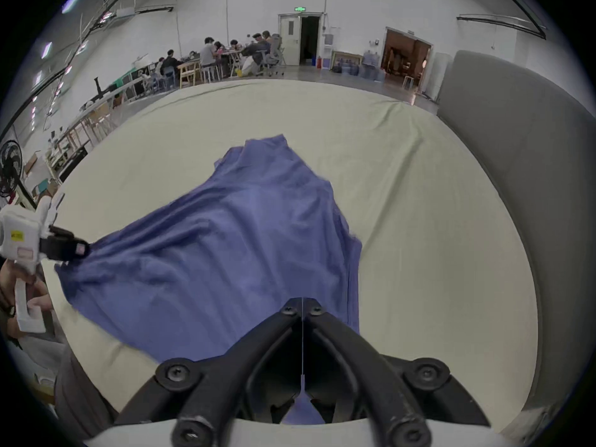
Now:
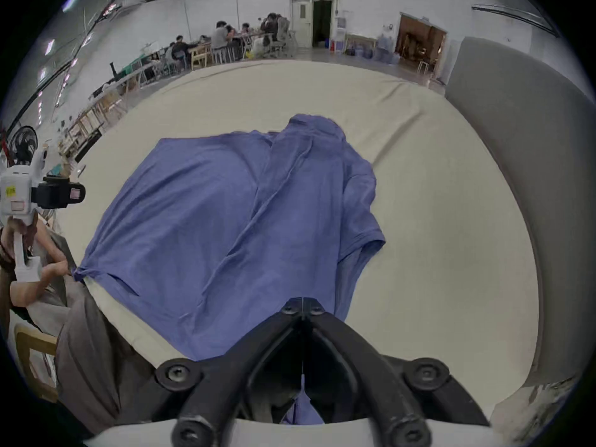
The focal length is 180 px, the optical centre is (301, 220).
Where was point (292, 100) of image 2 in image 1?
[278, 131]
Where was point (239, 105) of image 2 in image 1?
[217, 137]
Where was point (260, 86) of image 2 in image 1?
[243, 111]
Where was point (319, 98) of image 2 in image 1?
[309, 128]
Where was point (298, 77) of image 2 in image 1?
[285, 100]
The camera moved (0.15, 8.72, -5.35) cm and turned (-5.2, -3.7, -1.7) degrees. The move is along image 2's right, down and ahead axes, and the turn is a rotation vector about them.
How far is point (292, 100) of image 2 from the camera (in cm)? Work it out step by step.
Same point in image 1: (278, 131)
Lens distortion: too large to triangulate
Depth ≈ 45.5 cm
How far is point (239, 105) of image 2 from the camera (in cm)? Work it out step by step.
Same point in image 1: (217, 137)
Lens distortion: too large to triangulate
Depth ≈ 44.8 cm
